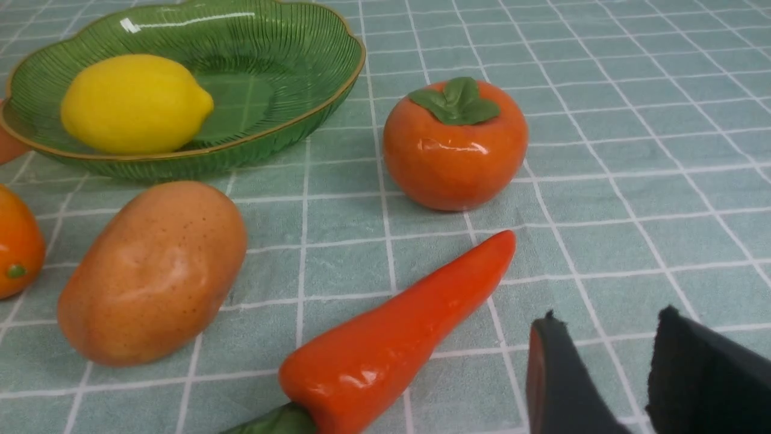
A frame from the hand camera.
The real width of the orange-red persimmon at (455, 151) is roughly 83 mm.
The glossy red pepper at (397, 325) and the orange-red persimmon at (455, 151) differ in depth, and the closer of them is the glossy red pepper.
